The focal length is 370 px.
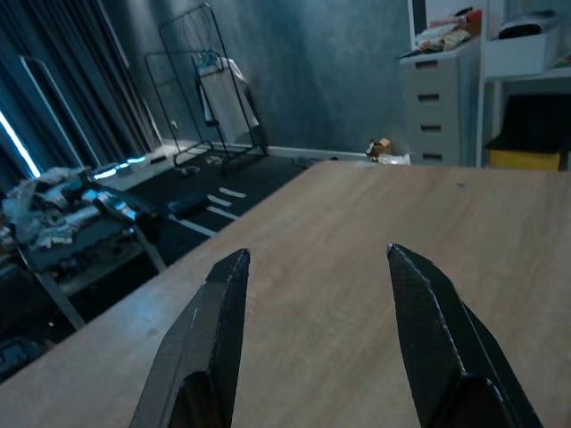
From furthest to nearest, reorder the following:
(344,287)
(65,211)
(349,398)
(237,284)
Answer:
(65,211)
(344,287)
(349,398)
(237,284)

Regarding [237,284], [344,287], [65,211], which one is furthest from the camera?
[65,211]

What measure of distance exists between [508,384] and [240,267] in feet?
0.20

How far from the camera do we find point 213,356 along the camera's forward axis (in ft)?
0.22

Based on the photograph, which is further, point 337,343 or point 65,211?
point 65,211

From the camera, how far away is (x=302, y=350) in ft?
1.28

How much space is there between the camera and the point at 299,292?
47.4 cm

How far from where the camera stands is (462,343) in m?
0.07

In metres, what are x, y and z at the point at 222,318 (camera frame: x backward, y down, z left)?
(-0.076, 0.021, 0.014)

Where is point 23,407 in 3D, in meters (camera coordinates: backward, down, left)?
(-0.422, 0.220, 0.309)

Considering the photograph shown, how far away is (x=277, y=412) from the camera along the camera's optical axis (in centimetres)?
33.5

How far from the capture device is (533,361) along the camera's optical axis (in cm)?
31.3

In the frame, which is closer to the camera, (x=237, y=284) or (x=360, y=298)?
(x=237, y=284)

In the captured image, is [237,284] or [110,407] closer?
[237,284]

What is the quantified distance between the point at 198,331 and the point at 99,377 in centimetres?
44.8

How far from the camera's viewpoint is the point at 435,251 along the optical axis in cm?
47.0

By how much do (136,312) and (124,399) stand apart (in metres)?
0.15

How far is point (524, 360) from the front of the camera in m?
0.32

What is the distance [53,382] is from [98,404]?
93mm

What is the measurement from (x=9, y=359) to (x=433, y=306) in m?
1.56

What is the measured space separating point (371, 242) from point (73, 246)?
1.37 meters

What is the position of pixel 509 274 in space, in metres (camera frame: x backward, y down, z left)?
(-0.403, 0.063, -0.248)

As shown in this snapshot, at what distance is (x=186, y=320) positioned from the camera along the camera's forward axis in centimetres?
7.6
